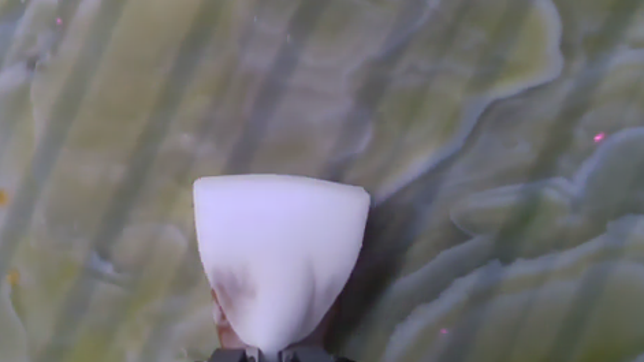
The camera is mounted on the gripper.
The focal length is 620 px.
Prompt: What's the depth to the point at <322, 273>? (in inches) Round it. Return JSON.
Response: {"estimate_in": 8}

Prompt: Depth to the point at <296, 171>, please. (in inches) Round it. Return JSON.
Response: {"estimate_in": 11}

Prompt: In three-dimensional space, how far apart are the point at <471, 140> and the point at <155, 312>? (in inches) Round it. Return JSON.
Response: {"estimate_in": 6}

